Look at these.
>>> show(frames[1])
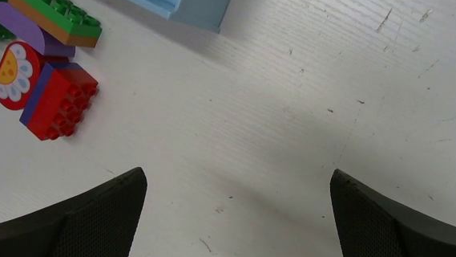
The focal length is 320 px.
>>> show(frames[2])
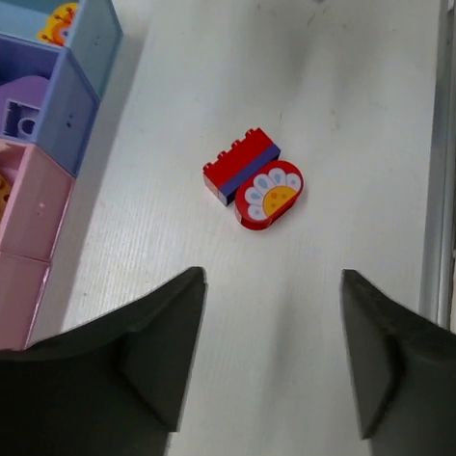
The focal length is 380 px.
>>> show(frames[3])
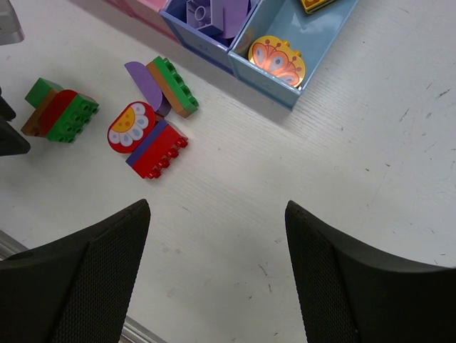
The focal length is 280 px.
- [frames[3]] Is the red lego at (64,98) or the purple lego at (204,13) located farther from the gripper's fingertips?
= red lego
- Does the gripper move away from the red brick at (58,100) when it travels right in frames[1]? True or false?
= True
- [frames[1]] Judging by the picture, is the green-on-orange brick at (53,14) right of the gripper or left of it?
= left
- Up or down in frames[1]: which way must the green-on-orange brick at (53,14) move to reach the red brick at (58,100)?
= down
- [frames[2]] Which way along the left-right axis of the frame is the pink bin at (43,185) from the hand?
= left
